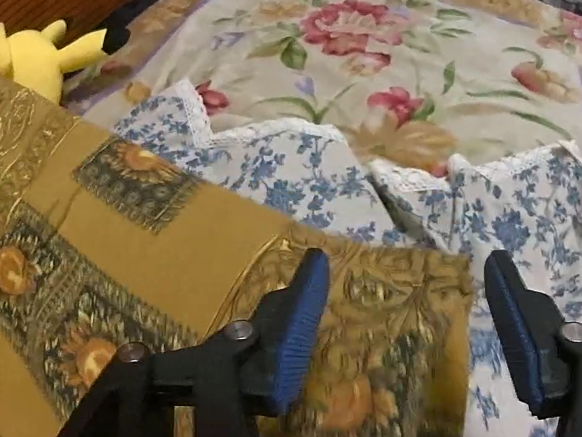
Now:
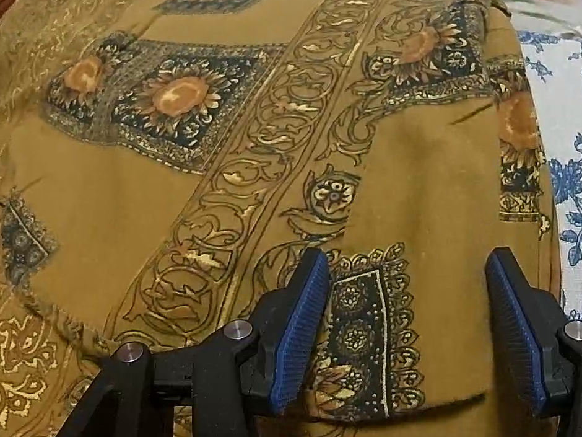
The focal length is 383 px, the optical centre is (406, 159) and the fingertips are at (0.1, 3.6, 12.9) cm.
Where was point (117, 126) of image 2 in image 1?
[52, 392]
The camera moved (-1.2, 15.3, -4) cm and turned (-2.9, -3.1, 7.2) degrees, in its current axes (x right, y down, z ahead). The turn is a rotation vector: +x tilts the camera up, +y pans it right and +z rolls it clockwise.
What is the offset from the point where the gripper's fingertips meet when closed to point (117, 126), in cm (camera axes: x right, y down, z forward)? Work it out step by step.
In image 1: (52, 392)
Lens distortion: too large to triangulate
Depth by eye ~ 16.6 cm
Right of the camera ~ -15.9 cm
Down from the camera ~ -1.8 cm
Offset = (right, down, depth) - fingertips = (-15.9, -1.8, 16.6) - (0.1, 3.6, 12.9) = (-16.0, -5.4, 3.7) cm
Between the fingers? no
